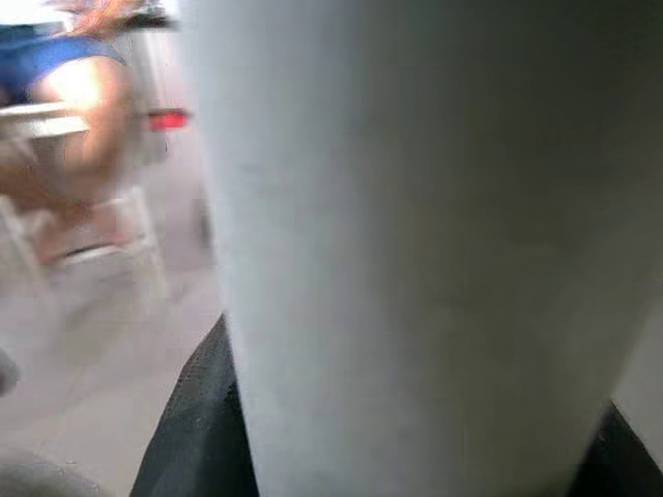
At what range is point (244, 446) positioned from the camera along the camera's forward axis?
0.063m

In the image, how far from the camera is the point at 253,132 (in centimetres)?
4.9

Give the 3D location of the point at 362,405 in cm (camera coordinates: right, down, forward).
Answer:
(0.4, 2.1, 5.6)

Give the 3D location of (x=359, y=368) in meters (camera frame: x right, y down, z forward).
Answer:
(0.003, 0.015, 0.054)

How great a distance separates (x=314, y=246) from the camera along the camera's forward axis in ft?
0.166

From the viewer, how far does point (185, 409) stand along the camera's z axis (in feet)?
0.212

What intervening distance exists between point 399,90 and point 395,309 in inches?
0.96

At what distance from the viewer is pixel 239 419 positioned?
0.206ft

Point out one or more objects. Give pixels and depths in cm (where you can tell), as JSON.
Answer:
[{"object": "leg", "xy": [415, 250], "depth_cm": 4.8}, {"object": "blurred person", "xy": [73, 92]}]

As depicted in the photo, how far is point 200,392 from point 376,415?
28 mm

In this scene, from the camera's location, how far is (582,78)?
0.137 ft

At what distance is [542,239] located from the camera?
1.85 inches

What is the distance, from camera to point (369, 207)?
0.155 ft

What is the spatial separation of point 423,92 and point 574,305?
0.032 meters

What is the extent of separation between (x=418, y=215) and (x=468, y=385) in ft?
0.078
